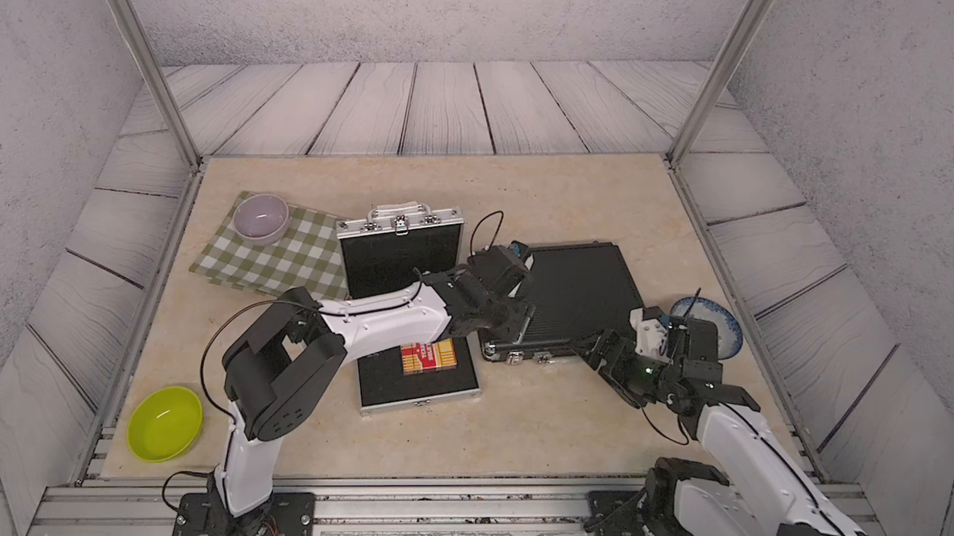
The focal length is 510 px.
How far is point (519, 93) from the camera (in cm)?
113.7
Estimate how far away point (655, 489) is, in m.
0.669
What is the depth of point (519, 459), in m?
0.803
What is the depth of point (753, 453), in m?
0.522
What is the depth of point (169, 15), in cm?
98.8
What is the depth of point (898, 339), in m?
0.714
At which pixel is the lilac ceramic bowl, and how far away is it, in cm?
(259, 220), 108.1 cm
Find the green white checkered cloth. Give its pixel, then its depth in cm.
(310, 255), 105.2 cm
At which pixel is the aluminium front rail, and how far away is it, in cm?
(356, 520), 75.8 cm
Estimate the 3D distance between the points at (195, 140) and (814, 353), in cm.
131.4
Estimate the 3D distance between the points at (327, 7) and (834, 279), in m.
0.988
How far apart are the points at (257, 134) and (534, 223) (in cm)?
68.0
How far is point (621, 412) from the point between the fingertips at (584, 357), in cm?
10.1
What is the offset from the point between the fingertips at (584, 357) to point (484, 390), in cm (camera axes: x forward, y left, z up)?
-0.1, 17.1, -5.6
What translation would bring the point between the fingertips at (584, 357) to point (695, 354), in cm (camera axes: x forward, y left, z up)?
-19.3, -8.0, 6.5
